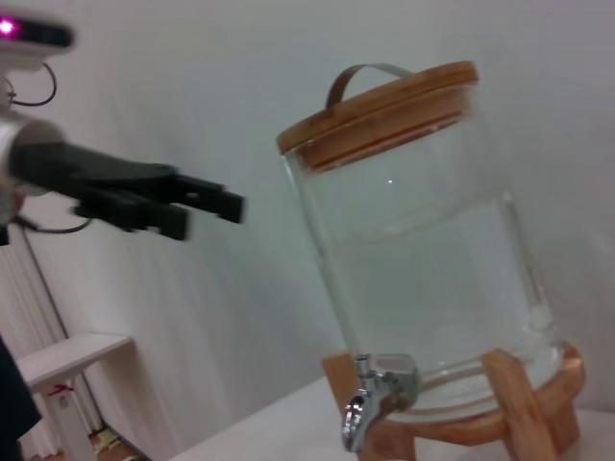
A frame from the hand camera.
<question>distance the surface at 249,79 and the surface at 172,381
Use centimeters.</question>
<answer>roughly 120.6 cm</answer>
<question>How far is the surface at 529,77 from where the picture was taken, in centimeters?</question>
<answer>roughly 49.7 cm</answer>
<question>Measure how far the surface at 9,313 and the surface at 528,388 are from each other. Use centimeters.</question>
<answer>roughly 302.3 cm</answer>
<question>I need to know which is nearer the camera, the surface at 249,79 or the surface at 403,391.</question>
<answer>the surface at 403,391</answer>
<question>Is the separation between the surface at 9,313 and the camera under 600 cm?</question>
<answer>yes</answer>
<question>Could you tell me how far apart the surface at 529,77 and the surface at 403,391 really are, in centimeters?</question>
<answer>roughly 28.7 cm</answer>
<question>How far is the surface at 63,86 from me, looking through this camera, in centimeters?</question>
<answer>roughly 163.8 cm</answer>
